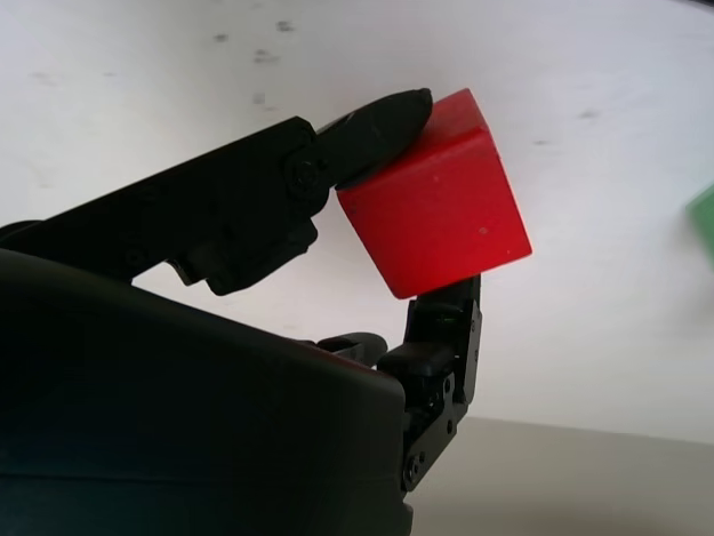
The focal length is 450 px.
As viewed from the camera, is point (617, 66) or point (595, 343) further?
point (595, 343)

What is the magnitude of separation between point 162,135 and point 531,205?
0.734 feet

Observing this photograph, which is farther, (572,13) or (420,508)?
(420,508)

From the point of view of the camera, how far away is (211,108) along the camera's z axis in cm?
23.5

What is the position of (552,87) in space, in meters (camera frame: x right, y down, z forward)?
(0.094, -0.086, 0.212)

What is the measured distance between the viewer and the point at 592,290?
1.172 ft

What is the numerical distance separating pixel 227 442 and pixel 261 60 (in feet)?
0.640

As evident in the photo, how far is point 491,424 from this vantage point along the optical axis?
68.8 cm

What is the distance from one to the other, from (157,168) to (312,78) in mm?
120

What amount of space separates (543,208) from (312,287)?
7.60 inches

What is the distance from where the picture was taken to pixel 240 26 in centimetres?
19.8

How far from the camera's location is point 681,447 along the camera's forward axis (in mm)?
784

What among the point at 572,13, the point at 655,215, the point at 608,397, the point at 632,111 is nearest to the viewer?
the point at 572,13

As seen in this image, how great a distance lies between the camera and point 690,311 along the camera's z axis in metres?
0.373

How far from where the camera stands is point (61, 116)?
0.245 metres

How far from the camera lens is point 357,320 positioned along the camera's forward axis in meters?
0.426

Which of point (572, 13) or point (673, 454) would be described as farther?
point (673, 454)

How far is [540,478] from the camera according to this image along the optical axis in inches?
31.15

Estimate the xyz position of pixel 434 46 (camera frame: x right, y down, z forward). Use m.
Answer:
(0.035, -0.099, 0.199)

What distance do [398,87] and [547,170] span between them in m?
0.103

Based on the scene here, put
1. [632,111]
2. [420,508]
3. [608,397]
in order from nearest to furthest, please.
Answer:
[632,111] → [608,397] → [420,508]

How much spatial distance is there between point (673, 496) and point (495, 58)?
0.942 m

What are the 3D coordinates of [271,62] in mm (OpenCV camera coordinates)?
(-40, -97, 211)
